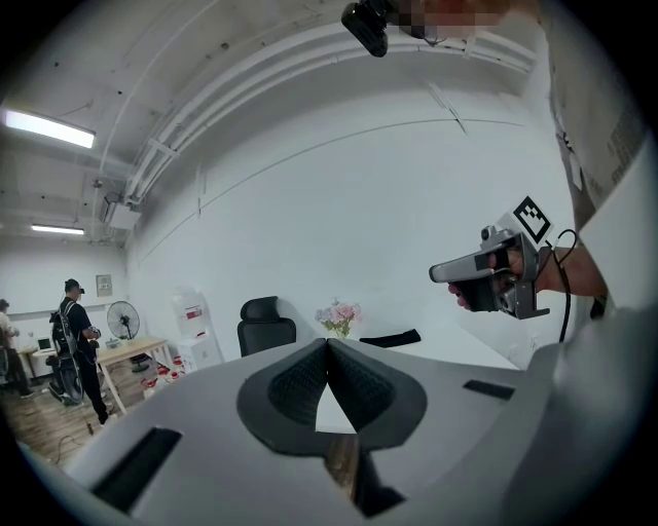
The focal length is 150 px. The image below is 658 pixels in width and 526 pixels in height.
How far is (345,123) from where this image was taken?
2.985ft

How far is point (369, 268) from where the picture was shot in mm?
885

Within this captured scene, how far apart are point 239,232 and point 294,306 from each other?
2.403 ft

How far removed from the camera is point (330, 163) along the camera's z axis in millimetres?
941

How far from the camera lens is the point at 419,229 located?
0.808m

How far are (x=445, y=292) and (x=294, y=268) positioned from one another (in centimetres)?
94.7

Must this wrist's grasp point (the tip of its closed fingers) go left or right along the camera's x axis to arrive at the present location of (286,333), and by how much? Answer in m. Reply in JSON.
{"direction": "left", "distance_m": 0.251}

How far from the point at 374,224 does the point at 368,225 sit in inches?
1.45

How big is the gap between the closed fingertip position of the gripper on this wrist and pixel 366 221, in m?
0.866

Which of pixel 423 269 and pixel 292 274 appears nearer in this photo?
pixel 423 269

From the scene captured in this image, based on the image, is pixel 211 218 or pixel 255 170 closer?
pixel 255 170

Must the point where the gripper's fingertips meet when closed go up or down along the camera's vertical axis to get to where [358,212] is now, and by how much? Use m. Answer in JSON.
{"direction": "up", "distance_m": 0.365}

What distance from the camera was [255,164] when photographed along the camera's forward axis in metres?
1.104

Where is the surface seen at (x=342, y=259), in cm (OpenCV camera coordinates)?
(10.2, -2.5, 92.5)

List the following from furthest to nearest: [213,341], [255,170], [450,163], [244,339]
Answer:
1. [213,341]
2. [255,170]
3. [244,339]
4. [450,163]

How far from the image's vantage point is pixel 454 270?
0.151m

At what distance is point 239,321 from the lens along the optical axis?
3.752 feet

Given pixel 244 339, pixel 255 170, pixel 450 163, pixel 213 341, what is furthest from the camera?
pixel 213 341

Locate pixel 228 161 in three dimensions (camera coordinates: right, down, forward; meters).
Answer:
(-0.939, -0.988, 1.195)

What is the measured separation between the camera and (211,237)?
122.6cm

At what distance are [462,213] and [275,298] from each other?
1.301 meters

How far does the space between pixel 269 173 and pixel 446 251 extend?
4.371 ft

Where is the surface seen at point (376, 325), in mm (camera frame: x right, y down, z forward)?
(308, 374, 874)

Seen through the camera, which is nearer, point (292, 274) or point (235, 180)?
point (292, 274)

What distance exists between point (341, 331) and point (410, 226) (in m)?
0.692

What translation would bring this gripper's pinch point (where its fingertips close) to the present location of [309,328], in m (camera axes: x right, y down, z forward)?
(-0.113, 0.379, 0.873)

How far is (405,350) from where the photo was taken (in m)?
0.735
